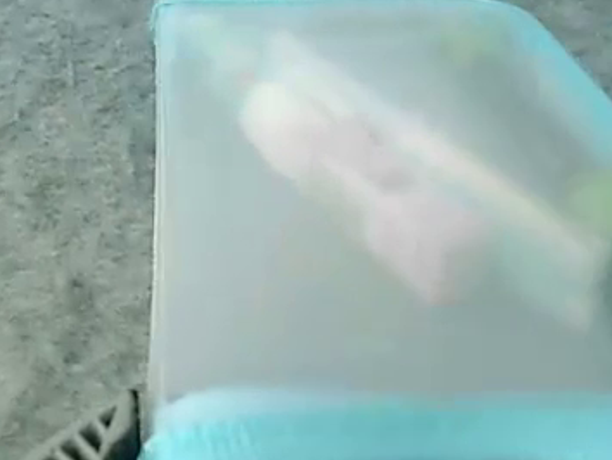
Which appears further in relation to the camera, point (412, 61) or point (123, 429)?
point (412, 61)

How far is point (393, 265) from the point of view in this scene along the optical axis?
0.18m

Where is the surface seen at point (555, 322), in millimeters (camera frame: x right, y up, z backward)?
(53, -20, -172)

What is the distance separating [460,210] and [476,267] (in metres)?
0.02

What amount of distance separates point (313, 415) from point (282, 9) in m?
0.16

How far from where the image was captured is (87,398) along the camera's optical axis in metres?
0.19

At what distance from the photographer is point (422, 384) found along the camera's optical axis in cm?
16.1

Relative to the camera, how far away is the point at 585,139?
0.682 ft

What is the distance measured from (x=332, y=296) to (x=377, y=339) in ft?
0.05

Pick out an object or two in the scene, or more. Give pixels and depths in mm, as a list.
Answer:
- pouch (370, 211): 191 mm

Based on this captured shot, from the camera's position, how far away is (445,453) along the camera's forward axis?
0.11 m

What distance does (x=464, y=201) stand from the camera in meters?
0.19

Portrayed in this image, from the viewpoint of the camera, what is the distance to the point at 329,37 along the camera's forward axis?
233mm

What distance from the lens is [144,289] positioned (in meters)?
0.20

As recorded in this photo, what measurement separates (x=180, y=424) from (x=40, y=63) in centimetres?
19.3

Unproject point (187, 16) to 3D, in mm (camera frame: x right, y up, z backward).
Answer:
(-39, 70, -258)

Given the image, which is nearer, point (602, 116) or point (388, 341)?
point (388, 341)

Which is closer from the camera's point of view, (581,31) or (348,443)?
(348,443)
